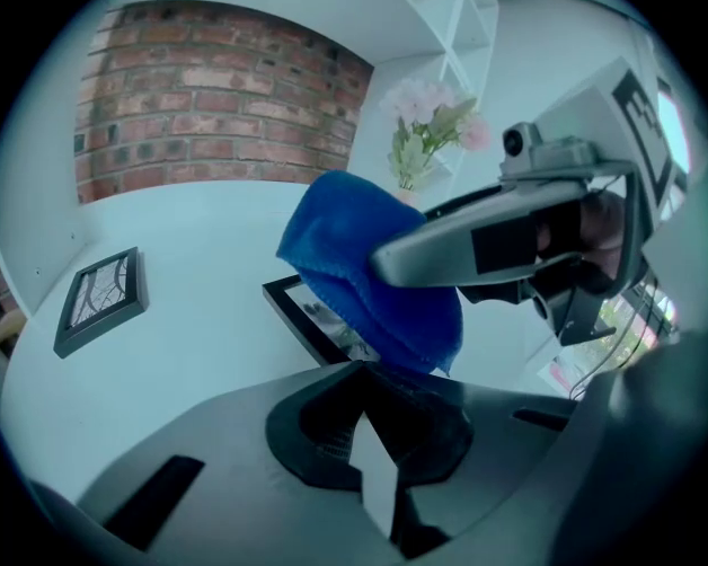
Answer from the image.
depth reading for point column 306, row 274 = 11 cm
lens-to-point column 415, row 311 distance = 11 cm
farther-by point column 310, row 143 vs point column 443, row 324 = 31 cm
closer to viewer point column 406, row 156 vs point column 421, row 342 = point column 421, row 342
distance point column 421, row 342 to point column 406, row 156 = 21 cm
